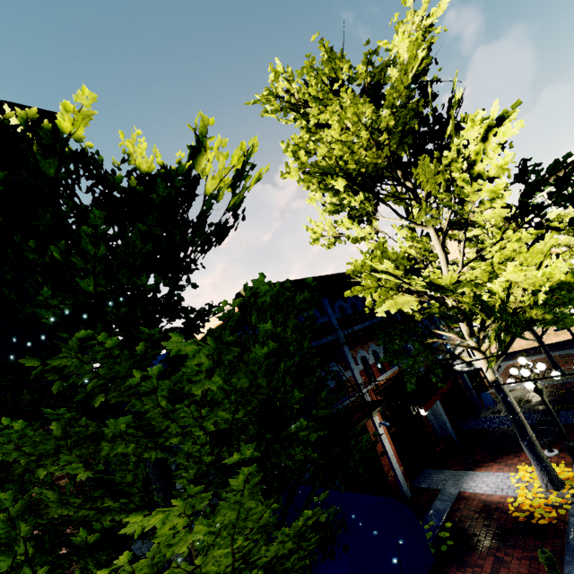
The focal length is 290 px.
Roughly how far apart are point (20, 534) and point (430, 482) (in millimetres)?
13489

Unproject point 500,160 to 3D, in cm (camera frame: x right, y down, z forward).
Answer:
(516, -304, 692)

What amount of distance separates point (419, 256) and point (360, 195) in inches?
141

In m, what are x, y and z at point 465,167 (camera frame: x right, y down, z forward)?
(4.89, -3.29, 7.89)

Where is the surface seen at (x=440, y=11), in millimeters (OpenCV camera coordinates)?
(4974, -8919, 9281)

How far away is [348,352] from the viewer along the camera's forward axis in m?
12.4

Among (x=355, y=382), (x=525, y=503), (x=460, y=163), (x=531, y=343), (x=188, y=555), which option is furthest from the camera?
(x=531, y=343)

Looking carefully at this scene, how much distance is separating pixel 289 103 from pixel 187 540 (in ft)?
38.7

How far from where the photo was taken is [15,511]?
2.14 metres

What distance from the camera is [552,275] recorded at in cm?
673

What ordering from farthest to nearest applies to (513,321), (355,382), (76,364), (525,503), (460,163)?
(355,382) → (525,503) → (460,163) → (513,321) → (76,364)

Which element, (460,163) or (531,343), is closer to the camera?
(460,163)

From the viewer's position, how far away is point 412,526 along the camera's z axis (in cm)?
442

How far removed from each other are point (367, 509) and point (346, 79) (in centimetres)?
1117

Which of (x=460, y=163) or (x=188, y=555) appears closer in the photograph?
(x=188, y=555)

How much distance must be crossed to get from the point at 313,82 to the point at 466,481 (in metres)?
15.1

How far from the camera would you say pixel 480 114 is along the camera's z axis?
6941mm

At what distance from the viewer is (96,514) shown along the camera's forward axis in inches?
98.0

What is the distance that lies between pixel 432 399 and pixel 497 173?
8.59m

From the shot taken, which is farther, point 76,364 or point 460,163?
point 460,163

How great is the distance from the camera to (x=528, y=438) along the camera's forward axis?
29.3ft

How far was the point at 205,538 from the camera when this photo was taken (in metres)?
1.98

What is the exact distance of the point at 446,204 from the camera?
7.89 m
